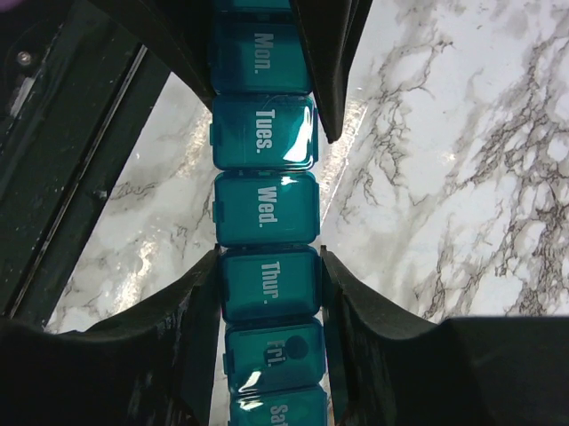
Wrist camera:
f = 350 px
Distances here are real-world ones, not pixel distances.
Prompt: how far is it the spot at pixel 286,401 to the spot at pixel 514,180
Response: 310 mm

Prompt: From where this photo was taken, how far away is the spot at pixel 92,46?
Response: 301 mm

Prompt: Is the gap between the camera and the spot at pixel 78,378 smaller than 20 mm? Yes or no?
Response: No

